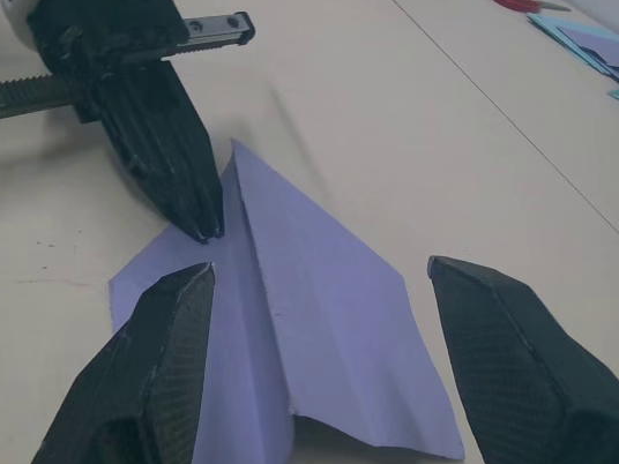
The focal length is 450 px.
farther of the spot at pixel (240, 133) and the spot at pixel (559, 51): The spot at pixel (559, 51)
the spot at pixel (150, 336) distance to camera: 0.068m
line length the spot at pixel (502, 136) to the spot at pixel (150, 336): 0.326m
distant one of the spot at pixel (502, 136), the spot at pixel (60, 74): The spot at pixel (502, 136)
